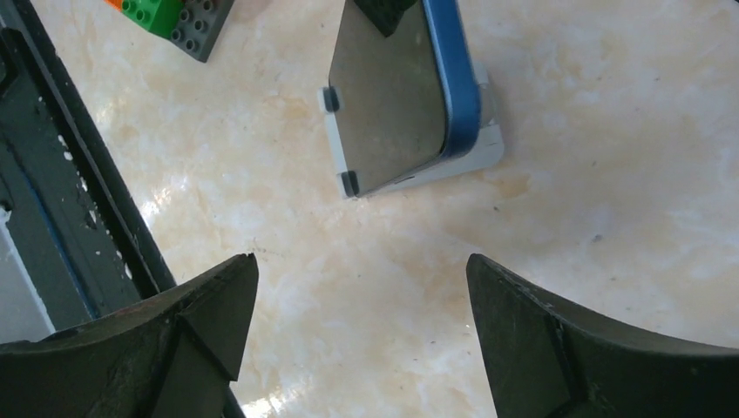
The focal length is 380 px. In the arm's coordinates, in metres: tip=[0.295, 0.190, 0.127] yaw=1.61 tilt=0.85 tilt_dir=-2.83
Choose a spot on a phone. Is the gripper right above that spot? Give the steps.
Phone: at (401, 74)
Going straight down, the gripper lands at: (411, 232)
Gap right in the image ≈ 0.023 m (measured in the arm's xy plane; from this camera angle, the point appears left of the landing spot)
Gap up in the image ≈ 0.062 m
Image right, in the arm's axes = (cos(yaw), sin(yaw)) = (cos(1.61), sin(1.61)) = (-0.039, 0.999)
Image up, in the arm's axes = (-sin(yaw), cos(yaw)) = (-0.999, -0.039)
Move = gap right · image right + gap up · image up = 0.023 · (-0.039, 0.999) + 0.062 · (-0.999, -0.039) = (-0.063, 0.021) m
Target = tip + move = (0.295, 0.190) + (-0.063, 0.021) = (0.232, 0.211) m
Distance to move = √((-0.063)² + 0.021²) = 0.066 m
Lined up (within 0.02 m)? 0.066 ≥ 0.02, so no
